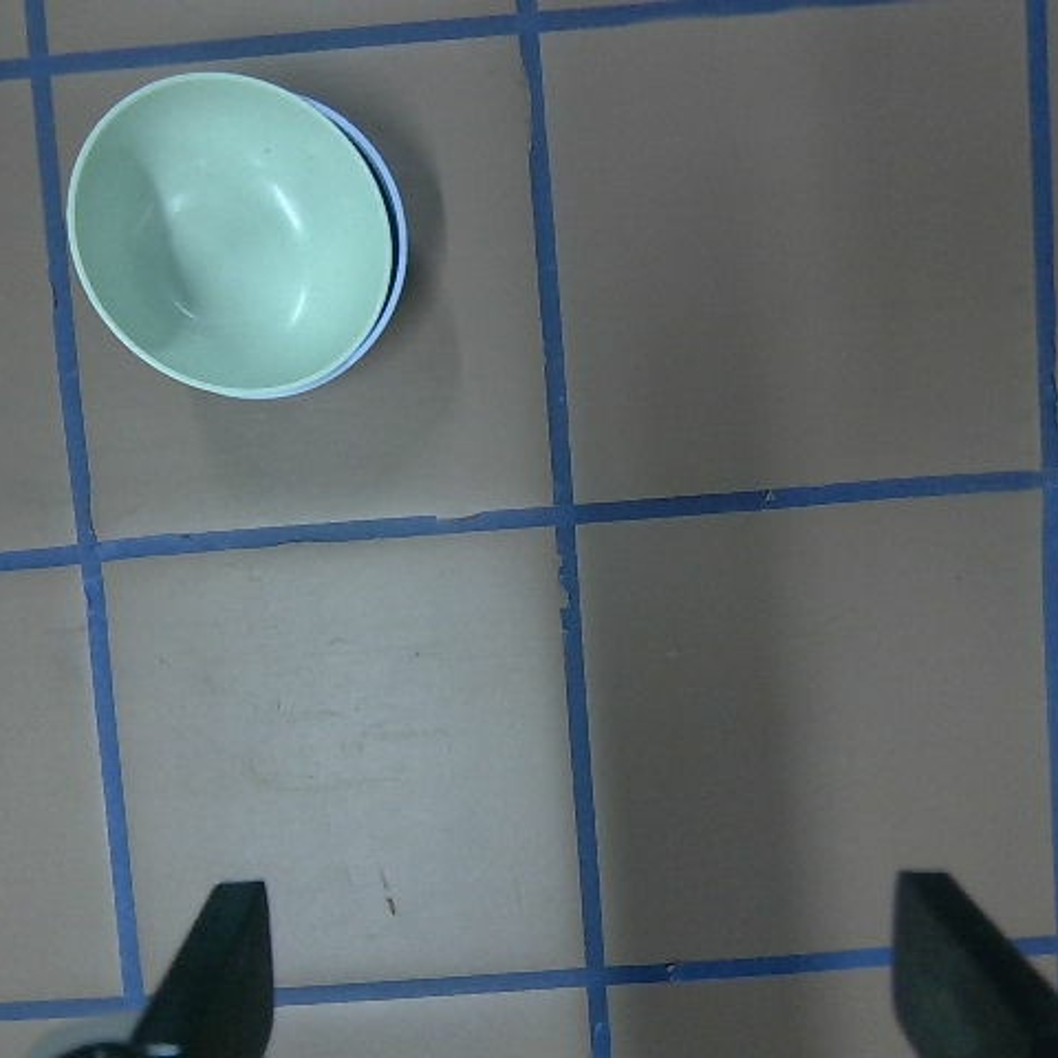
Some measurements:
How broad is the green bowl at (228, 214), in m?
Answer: That'd be about 0.140 m.
